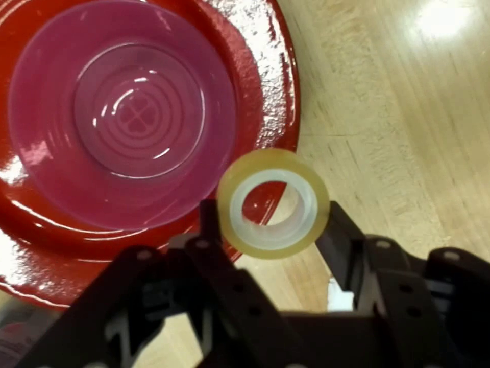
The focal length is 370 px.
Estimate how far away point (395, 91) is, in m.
0.229
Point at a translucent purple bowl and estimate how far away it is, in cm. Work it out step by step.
Position in the image: (138, 117)
Opposite edges: (8, 115), (236, 115)
Size in pixels = 236 - 8 = 228 px
Real size ≈ 14.8 cm
Depth = focal length * real size / size in pixels = 370 * 14.8 / 228 = 24.0 cm
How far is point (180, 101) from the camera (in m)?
0.231
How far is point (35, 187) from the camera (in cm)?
25.3
